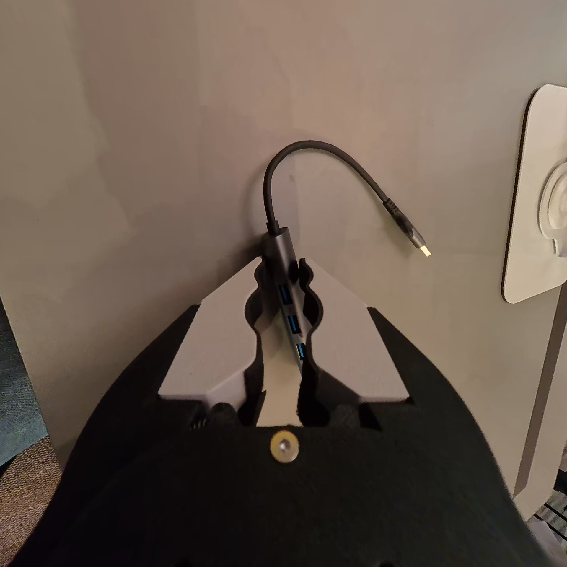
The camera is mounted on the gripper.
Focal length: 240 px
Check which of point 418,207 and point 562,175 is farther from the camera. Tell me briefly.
Point 562,175.
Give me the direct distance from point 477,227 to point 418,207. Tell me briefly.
Approximately 8.8 cm.
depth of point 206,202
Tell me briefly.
Approximately 13.5 cm.
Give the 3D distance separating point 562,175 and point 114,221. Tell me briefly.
About 43.4 cm apart.
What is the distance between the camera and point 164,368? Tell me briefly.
7.0 cm or so.
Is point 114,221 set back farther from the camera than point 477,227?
no
